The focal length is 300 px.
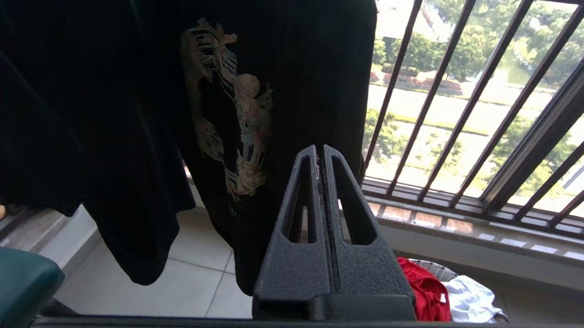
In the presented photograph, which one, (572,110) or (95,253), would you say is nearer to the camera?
(572,110)

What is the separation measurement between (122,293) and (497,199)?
63.25 inches

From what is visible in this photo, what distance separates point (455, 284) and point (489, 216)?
45.4 centimetres

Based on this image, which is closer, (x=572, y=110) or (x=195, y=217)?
(x=572, y=110)

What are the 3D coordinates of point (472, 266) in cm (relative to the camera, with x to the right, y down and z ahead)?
(84.3, 44.9, 135.3)

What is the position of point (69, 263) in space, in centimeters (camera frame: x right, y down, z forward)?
(-93.3, 39.7, 124.5)

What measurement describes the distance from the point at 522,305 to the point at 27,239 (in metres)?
2.024

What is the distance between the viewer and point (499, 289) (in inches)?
52.31

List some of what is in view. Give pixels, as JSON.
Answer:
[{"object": "hanging black shirt", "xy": [137, 114]}, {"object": "garment", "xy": [424, 291]}, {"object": "basket", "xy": [439, 269]}]

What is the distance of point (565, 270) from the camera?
1.223 metres

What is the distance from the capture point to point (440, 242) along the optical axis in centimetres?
127.2

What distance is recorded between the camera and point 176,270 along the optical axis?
1.350 metres

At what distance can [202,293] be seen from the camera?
50.37 inches

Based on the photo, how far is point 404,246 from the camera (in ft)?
4.460

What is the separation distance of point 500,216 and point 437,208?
253mm

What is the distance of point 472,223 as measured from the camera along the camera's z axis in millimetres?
1253

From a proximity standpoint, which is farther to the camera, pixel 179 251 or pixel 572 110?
pixel 179 251

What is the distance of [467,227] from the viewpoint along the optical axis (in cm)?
123.6
